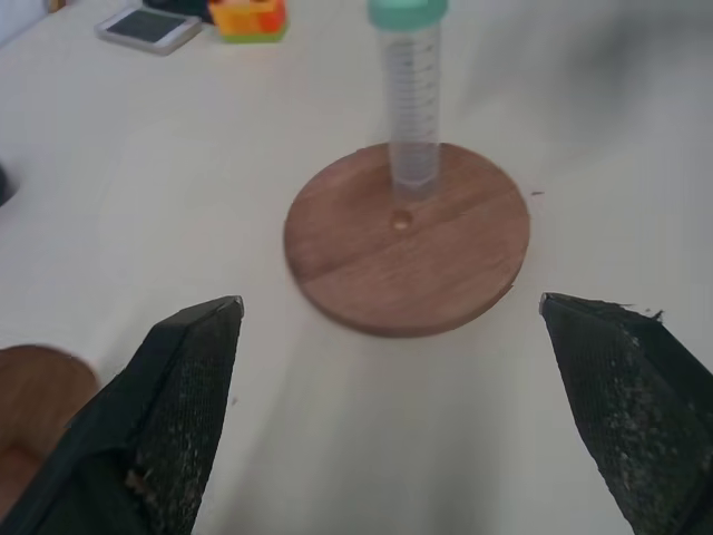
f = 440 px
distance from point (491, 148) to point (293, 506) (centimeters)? Approximately 23.9cm.
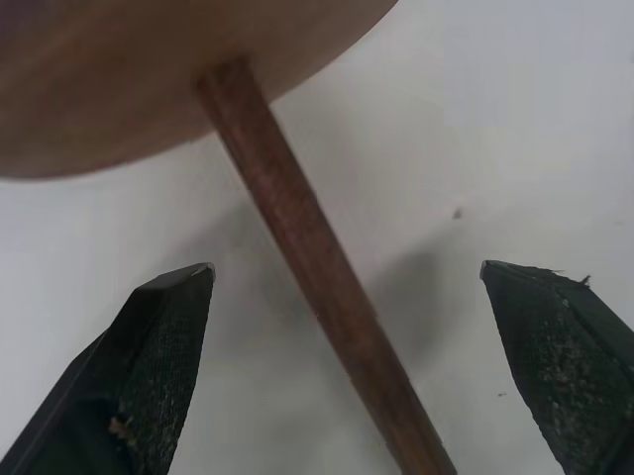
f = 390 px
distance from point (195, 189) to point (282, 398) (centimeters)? Approximately 6.9cm.
